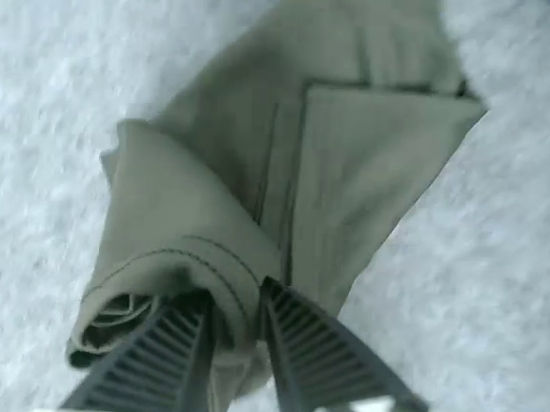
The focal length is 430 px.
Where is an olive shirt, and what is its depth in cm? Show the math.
Pixel: (282, 166)
Endpoints: (163, 112), (367, 262)
Size in the image = sqrt((367 - 163)**2 + (262 - 112)**2) = 253 px
Real size ~ 12.6 cm
Distance from the camera = focal length * real size / size in the image = 430 * 12.6 / 253 = 21.4 cm
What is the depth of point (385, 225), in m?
0.212
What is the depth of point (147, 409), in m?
0.081
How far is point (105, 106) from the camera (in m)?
0.231
